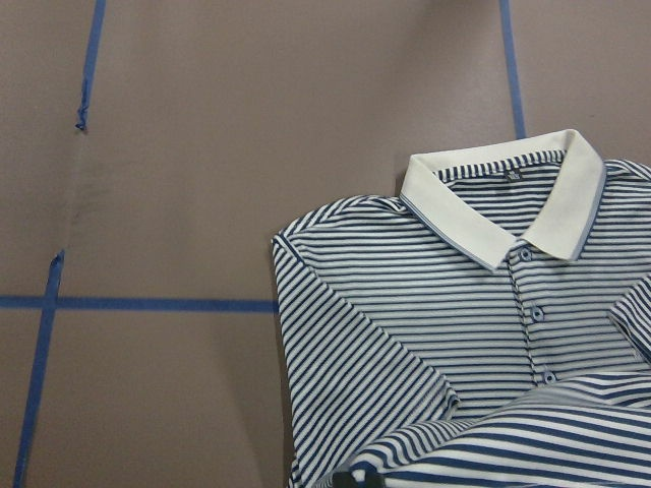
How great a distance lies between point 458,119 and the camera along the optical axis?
403 mm

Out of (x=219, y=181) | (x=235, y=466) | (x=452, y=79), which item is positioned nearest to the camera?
(x=235, y=466)

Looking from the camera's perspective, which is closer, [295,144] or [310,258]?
[310,258]

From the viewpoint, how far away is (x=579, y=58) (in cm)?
42.8

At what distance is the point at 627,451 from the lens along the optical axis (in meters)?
0.219

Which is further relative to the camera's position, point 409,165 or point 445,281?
point 409,165

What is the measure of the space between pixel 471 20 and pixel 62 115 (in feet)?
1.207

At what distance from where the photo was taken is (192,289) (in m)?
0.352

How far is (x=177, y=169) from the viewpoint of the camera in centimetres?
38.0

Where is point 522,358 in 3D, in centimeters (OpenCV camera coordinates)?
(14.2, 8.1, 34.3)

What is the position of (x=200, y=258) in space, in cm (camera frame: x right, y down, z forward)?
(-9.5, 0.9, 35.9)

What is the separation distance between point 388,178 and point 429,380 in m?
0.160

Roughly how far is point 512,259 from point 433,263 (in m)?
0.061

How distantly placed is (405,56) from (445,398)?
0.290m

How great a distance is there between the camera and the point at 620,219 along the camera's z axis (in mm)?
380

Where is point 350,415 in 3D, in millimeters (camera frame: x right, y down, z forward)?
(17, 117, 327)

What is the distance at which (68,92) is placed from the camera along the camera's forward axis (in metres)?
0.397

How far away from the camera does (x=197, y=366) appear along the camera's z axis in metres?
0.337

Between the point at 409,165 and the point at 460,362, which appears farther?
the point at 409,165

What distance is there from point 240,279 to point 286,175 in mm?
92

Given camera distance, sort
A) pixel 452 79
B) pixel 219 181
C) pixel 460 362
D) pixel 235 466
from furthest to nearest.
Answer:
pixel 452 79
pixel 219 181
pixel 460 362
pixel 235 466

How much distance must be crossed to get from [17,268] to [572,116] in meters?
0.466

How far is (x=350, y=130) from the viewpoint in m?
0.397
